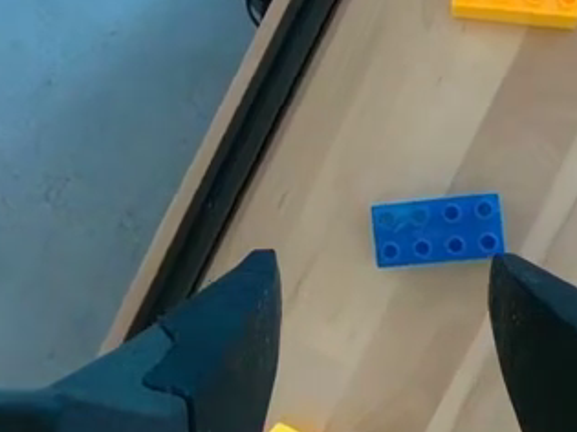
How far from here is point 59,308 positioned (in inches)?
51.14

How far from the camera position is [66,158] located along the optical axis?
1.31m

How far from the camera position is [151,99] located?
49.50 inches

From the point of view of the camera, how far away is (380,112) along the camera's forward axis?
32.1cm

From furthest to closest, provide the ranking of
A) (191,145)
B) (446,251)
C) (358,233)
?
(191,145)
(358,233)
(446,251)

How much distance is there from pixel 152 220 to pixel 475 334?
101.3cm

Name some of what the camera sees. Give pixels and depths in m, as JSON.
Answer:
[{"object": "blue block", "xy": [438, 229], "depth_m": 0.294}]

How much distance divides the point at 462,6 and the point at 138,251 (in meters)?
1.05

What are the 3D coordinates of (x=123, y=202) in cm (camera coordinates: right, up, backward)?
(-34.1, 3.1, -126.6)

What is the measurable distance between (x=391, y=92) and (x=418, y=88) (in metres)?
0.01

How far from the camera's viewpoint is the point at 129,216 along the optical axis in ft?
4.14

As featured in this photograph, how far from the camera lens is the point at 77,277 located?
50.78 inches

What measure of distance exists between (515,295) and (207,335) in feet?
0.16

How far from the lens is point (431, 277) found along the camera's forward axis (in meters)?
0.31

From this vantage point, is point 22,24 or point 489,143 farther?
point 22,24

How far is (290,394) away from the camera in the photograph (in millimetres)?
331

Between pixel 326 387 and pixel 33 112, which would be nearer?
pixel 326 387

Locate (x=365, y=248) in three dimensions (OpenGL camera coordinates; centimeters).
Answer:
(4.2, -1.7, -32.2)
